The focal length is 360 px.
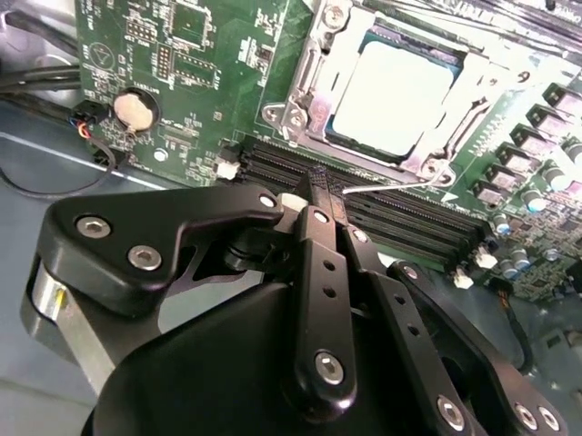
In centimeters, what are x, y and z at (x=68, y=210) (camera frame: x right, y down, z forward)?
(-4.4, -0.1, 7.2)

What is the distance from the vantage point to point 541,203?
17.7 centimetres

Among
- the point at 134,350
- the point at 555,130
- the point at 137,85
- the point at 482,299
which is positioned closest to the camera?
the point at 134,350

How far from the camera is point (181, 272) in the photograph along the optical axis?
9.4 cm

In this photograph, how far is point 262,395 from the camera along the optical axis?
6.1cm

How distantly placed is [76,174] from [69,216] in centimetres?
14.8

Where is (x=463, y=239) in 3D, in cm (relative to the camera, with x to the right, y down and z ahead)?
(9.8, 1.3, 20.3)

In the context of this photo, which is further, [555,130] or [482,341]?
[555,130]

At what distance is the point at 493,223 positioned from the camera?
0.639 ft

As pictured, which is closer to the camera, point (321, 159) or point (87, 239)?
point (87, 239)

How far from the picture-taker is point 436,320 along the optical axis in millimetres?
102

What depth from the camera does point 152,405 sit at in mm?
51

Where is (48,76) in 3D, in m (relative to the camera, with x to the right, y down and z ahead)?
(-0.128, -0.074, 0.190)

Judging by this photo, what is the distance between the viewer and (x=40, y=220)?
0.559 feet

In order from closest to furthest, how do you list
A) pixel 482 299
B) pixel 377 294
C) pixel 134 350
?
pixel 134 350
pixel 377 294
pixel 482 299

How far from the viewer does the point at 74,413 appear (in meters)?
0.119

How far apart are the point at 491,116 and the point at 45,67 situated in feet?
0.736

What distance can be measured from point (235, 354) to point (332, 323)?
2.0 centimetres

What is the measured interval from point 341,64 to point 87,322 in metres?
0.132

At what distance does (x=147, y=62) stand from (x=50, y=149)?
0.085m

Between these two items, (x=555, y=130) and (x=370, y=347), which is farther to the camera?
(x=555, y=130)

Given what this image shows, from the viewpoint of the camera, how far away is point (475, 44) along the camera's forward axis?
141mm

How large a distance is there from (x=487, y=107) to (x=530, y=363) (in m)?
0.138
